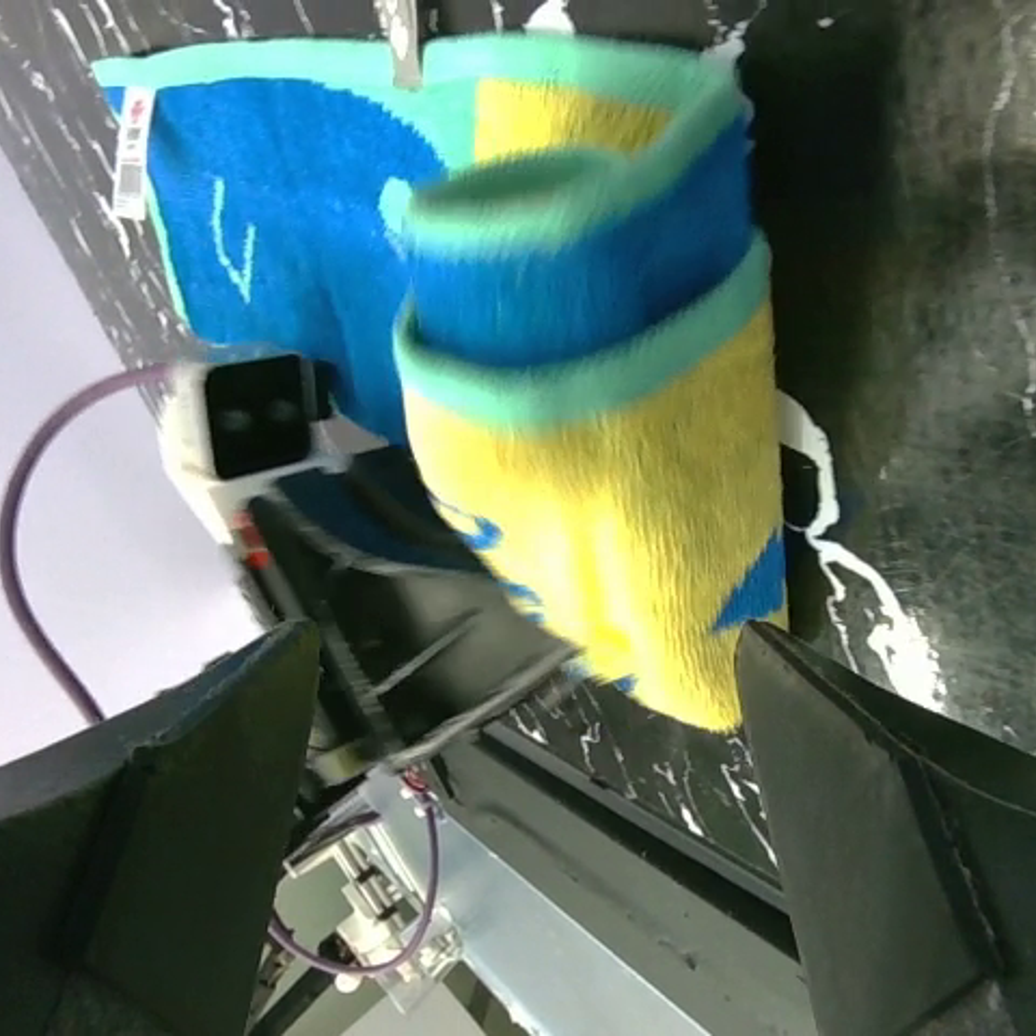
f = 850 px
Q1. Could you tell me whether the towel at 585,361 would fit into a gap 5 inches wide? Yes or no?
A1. Yes

